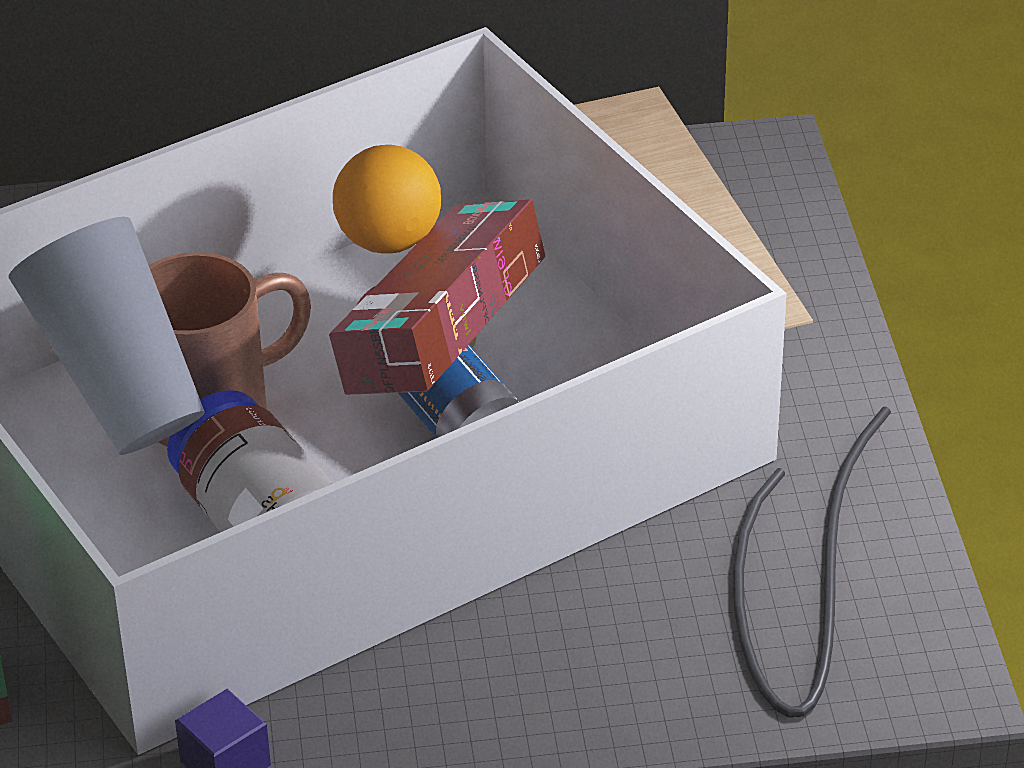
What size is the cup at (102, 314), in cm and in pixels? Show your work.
Actual size ~ 12.0 cm
Opposite edges: (63, 236), (164, 438)
Apparent size = sqrt((164 - 63)**2 + (438 - 236)**2) = 226 px
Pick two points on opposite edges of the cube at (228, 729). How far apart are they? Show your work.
Actual size ~ 4.5 cm
Opposite edges: (177, 734), (266, 726)
Apparent size = sqrt((266 - 177)**2 + (734 - 726)**2) = 89 px
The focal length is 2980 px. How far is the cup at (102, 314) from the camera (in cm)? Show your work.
Distance = focal length * actual size / apparent size = 2980 * 12.0 / 226 = 158.2 cm
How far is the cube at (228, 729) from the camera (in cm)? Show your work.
Distance = focal length * actual size / apparent size = 2980 * 4.5 / 89 = 150.7 cm
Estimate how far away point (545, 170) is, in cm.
177.1
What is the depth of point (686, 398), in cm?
159.2
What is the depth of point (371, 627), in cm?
155.4
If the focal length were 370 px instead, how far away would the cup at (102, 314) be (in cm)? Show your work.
Distance = focal length * actual size / apparent size = 370 * 12.0 / 226 = 19.6 cm
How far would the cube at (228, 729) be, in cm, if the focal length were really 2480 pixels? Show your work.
Distance = focal length * actual size / apparent size = 2480 * 4.5 / 89 = 125.4 cm
